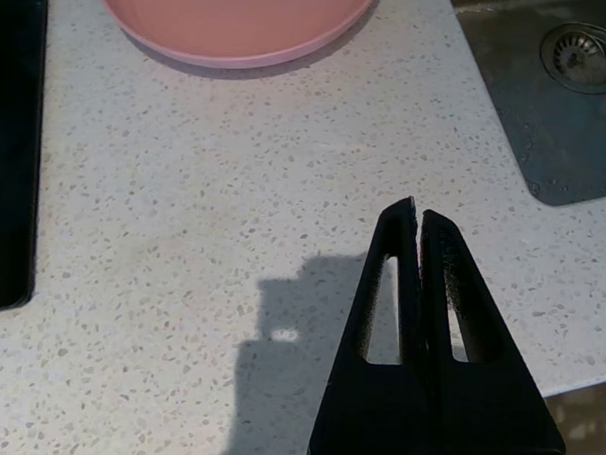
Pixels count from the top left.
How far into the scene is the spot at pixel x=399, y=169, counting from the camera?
Approximately 294 mm.

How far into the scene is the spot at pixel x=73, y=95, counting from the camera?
Approximately 337 mm.

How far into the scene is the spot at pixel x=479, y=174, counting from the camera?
Approximately 288 mm.

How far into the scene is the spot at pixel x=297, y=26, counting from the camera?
Approximately 347 mm.

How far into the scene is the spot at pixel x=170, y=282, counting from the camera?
Approximately 278 mm.

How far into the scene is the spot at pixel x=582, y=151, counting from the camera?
Approximately 541 mm.

